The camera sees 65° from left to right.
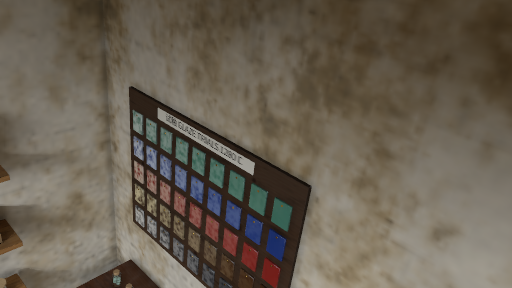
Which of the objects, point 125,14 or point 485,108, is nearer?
point 485,108

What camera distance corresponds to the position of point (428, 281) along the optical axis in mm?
932

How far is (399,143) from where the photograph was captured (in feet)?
2.917

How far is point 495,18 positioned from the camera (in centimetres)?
70.3

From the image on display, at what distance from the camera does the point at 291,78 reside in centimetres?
104.7

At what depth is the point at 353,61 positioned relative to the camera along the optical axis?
91.2 cm

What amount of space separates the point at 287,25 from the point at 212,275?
0.988 metres

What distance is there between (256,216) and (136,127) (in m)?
0.673

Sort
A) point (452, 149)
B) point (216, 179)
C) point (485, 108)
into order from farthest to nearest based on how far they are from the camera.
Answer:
point (216, 179)
point (452, 149)
point (485, 108)

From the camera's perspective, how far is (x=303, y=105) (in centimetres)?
104.4

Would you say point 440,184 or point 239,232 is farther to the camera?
point 239,232

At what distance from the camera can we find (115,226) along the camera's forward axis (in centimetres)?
210.7

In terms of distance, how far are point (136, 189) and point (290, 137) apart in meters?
0.942

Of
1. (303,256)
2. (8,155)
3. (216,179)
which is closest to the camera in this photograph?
(303,256)

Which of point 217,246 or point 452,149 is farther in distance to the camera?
point 217,246

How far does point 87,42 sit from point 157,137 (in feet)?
1.603

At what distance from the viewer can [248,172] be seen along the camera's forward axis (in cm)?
123.8

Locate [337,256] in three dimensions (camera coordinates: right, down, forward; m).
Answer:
(0.225, 0.311, 1.103)

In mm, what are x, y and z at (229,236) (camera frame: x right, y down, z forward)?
(-92, 321, 1386)

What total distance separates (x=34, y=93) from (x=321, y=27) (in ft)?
3.838

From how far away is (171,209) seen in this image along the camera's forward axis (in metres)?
1.625

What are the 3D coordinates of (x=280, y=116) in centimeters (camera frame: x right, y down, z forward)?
(6.8, -7.6, 110.9)

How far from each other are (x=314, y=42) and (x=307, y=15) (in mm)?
66
